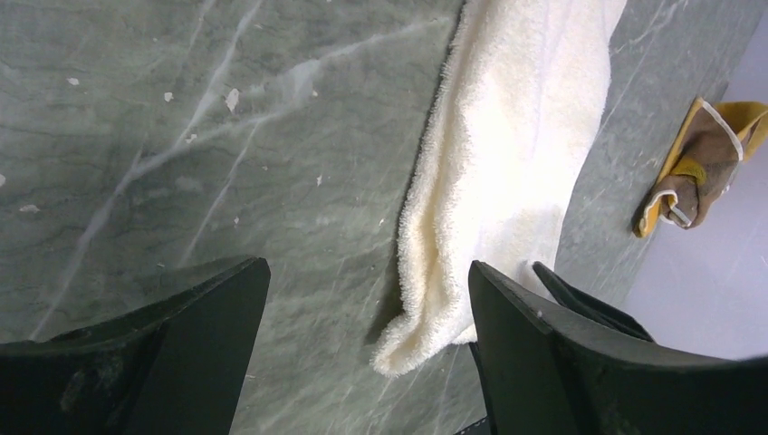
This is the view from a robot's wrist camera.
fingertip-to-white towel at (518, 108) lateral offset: 75 mm to the right
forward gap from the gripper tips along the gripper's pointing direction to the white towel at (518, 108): 90 mm
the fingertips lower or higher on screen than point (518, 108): lower
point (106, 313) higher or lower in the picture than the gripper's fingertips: lower
